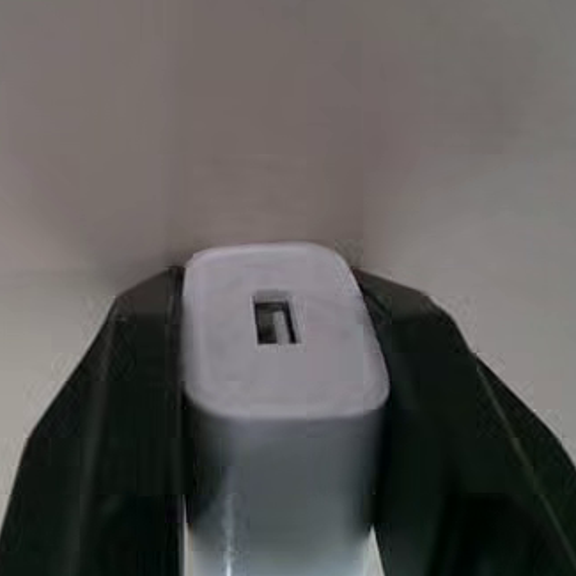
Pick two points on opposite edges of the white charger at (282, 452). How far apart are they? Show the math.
Actual size ≈ 1.9 cm
Edge pixels: (192, 454), (376, 451)
Size in pixels = √((376 - 192)² + (454 - 451)²) = 184 px
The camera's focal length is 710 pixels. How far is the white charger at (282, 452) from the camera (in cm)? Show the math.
Distance = focal length · actual size / size in pixels = 710 · 1.9 / 184 = 7.3 cm
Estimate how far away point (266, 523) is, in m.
0.075
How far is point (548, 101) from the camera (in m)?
0.089
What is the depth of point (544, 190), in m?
0.096
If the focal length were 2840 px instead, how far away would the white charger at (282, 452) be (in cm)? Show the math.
Distance = focal length · actual size / size in pixels = 2840 · 1.9 / 184 = 29.3 cm
